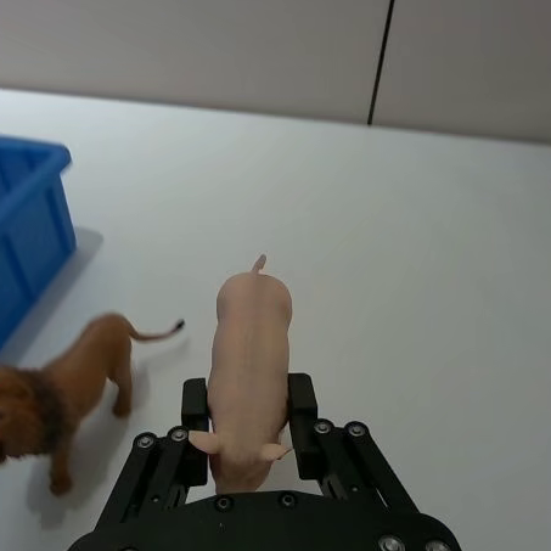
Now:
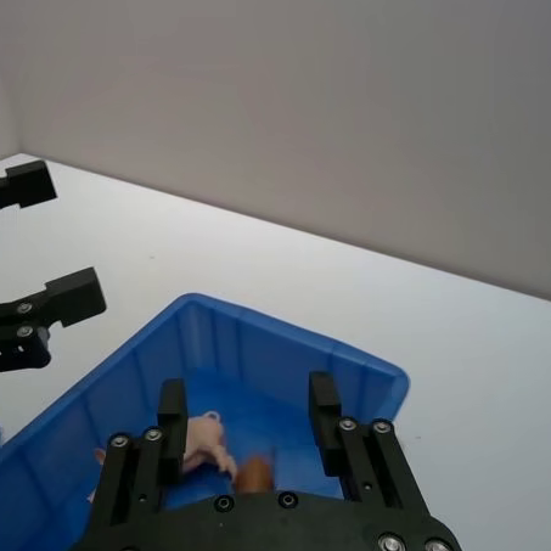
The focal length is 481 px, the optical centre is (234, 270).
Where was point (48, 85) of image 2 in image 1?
out of view
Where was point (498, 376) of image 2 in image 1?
[199, 172]
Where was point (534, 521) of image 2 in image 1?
[210, 263]
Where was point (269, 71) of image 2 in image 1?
out of view
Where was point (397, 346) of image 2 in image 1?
[109, 166]
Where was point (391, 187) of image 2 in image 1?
[93, 22]
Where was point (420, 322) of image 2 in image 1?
[134, 145]
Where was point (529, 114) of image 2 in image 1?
out of view
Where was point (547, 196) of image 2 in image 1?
[225, 4]
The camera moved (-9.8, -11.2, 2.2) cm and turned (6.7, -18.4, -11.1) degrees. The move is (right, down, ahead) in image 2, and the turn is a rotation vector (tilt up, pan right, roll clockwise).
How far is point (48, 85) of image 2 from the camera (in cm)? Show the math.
Same point in image 1: out of view, so can't triangulate
Estimated depth ≈ 72.2 cm
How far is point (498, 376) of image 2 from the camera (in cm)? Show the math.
Same point in image 1: (199, 172)
Lens distortion: small
With the camera's turn undone = (199, 172) rotated by (-6.7, 18.4, 11.1) degrees = (369, 238)
Shift in y = 238 − 376 = -138 px
Pixels from centre = 238 − 270 = -32 px
Depth = (focal length × move down − pixels from centre × move ahead) / shift = (481 × (-11.2) − (-32) × 2.2) / (-138) = (-5387.2 − (-70.4)) / (-138) = -5316.8 / (-138) = 38.5 cm
